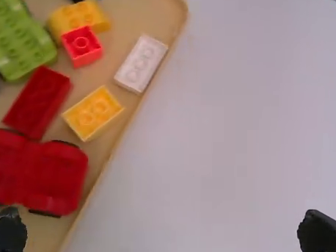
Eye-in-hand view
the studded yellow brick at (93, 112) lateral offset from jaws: left: 6cm
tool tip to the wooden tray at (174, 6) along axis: 30cm
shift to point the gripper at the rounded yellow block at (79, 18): left: 8cm and up: 4cm
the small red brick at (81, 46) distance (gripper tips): 24cm
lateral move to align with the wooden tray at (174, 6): right: 2cm
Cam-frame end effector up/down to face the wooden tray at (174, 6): up
